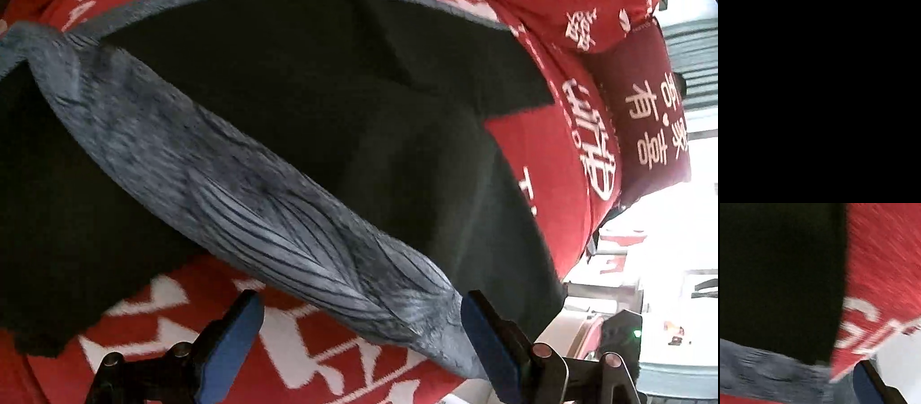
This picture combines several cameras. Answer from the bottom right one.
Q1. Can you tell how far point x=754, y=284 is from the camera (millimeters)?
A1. 130mm

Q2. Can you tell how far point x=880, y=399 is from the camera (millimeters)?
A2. 86mm

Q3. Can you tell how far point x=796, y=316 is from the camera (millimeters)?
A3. 132mm

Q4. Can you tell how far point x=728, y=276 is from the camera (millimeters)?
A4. 129mm

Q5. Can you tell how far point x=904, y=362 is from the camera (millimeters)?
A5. 541mm

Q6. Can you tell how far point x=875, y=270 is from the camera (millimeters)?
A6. 131mm

